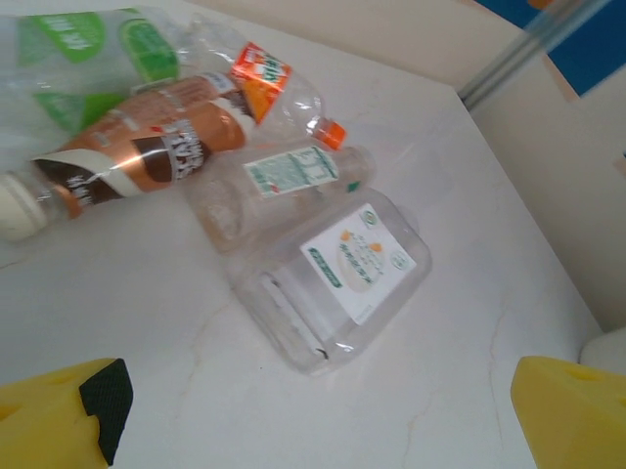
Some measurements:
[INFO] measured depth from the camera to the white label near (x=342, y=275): 246 millimetres
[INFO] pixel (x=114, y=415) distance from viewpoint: 88 millimetres
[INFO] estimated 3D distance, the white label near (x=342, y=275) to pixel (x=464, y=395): 174 millimetres
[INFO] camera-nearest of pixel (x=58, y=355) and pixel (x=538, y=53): pixel (x=58, y=355)
